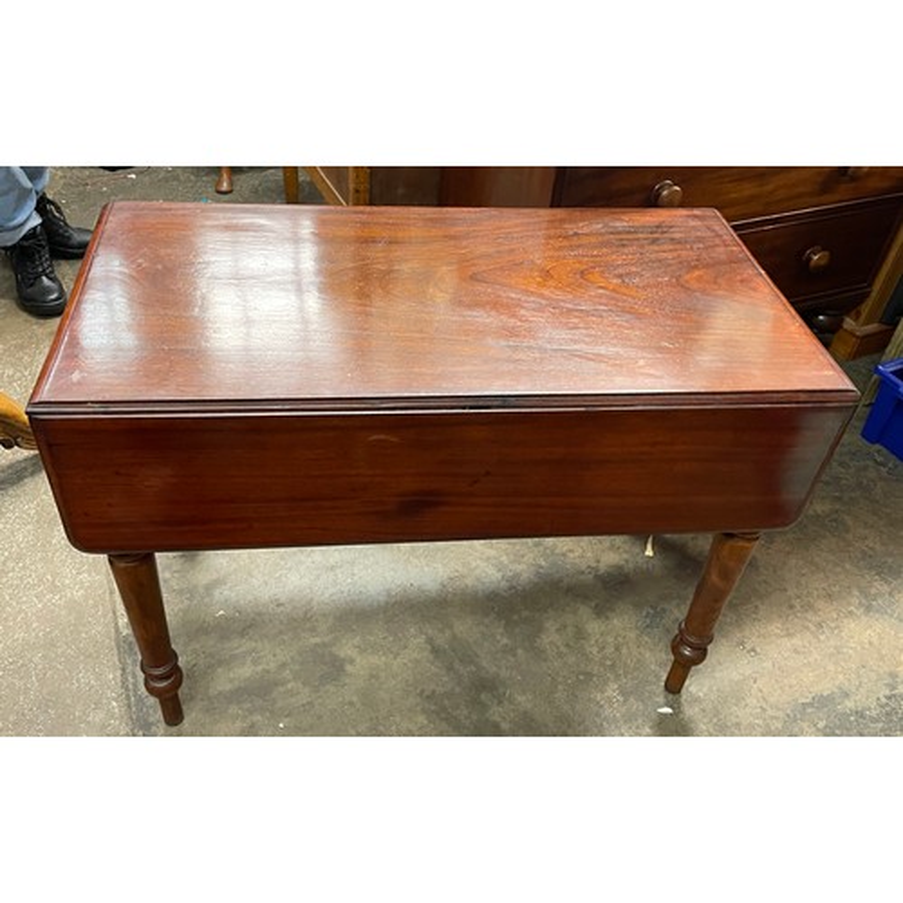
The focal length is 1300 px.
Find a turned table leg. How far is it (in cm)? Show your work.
Position in the image: (150, 629)
Endpoints: (129, 555), (176, 723)
Size in the image = sqrt((176 - 129)**2 + (723 - 555)**2) = 174 px
Physical size ~ 25.9 cm
Depth = focal length * physical size / size in the image = 1300 * 25.9 / 174 = 193.5 cm
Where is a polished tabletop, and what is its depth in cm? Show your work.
Position in the image: (423, 311)
Endpoints: (69, 311), (799, 318)
Size in the image = sqrt((799 - 69)**2 + (318 - 311)**2) = 730 px
Physical size ~ 104.6 cm
Depth = focal length * physical size / size in the image = 1300 * 104.6 / 730 = 186.3 cm
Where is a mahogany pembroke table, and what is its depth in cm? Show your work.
Position in the image: (425, 390)
Endpoints: (35, 390), (851, 390)
Size in the image = 851 - 35 = 816 px
Physical size ~ 112.9 cm
Depth = focal length * physical size / size in the image = 1300 * 112.9 / 816 = 179.9 cm
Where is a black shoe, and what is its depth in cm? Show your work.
Position in the image: (37, 275)
Endpoints: (26, 233), (47, 315)
Size in the image = sqrt((47 - 26)**2 + (315 - 233)**2) = 85 px
Physical size ~ 19.7 cm
Depth = focal length * physical size / size in the image = 1300 * 19.7 / 85 = 301.3 cm
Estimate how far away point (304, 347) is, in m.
1.779
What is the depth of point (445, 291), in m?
1.913
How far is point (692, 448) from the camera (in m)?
1.803
